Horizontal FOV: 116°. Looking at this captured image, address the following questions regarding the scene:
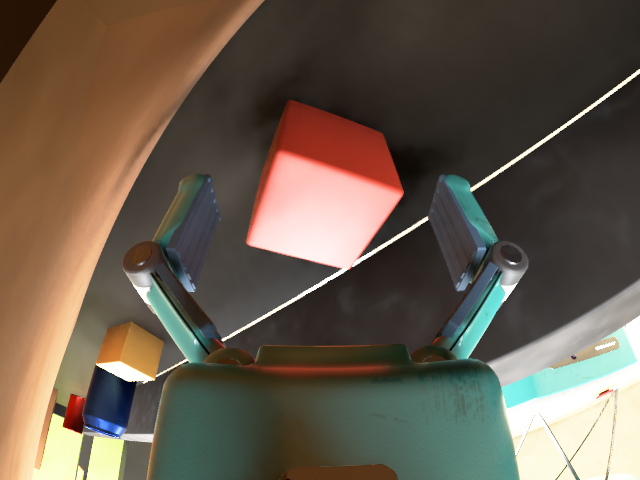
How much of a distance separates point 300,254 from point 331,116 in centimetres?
6.4

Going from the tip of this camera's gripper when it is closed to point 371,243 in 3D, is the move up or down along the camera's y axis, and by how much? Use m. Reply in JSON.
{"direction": "down", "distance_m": 0.022}

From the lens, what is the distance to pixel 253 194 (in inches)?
6.94

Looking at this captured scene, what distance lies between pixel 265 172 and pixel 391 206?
0.053 meters

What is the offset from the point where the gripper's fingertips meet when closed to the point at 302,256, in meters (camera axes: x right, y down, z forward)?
(-0.010, 0.027, 0.004)

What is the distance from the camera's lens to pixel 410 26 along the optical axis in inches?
4.31

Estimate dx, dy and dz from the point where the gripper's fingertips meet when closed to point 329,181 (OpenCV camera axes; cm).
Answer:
(0.1, -0.1, -2.5)

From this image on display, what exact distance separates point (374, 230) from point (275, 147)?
0.169ft

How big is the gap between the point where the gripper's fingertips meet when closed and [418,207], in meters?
0.075

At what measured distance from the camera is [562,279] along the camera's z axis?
0.357ft

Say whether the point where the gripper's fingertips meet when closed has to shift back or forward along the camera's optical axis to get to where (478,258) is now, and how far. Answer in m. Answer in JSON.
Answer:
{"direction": "back", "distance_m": 0.036}

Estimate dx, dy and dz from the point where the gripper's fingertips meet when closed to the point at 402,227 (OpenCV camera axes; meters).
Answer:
(0.050, 0.012, 0.061)

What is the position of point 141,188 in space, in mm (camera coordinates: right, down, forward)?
(-109, -31, 170)

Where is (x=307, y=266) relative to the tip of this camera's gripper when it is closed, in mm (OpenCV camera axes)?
(-11, 39, 88)

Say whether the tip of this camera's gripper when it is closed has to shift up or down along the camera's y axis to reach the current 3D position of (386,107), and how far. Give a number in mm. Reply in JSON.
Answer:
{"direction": "up", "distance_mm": 43}

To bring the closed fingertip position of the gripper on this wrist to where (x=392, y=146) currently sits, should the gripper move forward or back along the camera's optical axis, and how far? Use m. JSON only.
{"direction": "forward", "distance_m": 0.019}

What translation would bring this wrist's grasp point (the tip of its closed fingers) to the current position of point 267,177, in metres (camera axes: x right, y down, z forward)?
(-0.021, -0.002, -0.025)

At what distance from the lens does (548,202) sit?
130 mm

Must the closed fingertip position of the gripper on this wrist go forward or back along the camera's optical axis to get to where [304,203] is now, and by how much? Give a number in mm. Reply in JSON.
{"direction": "back", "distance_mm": 18}

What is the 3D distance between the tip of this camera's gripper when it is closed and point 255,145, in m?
0.049
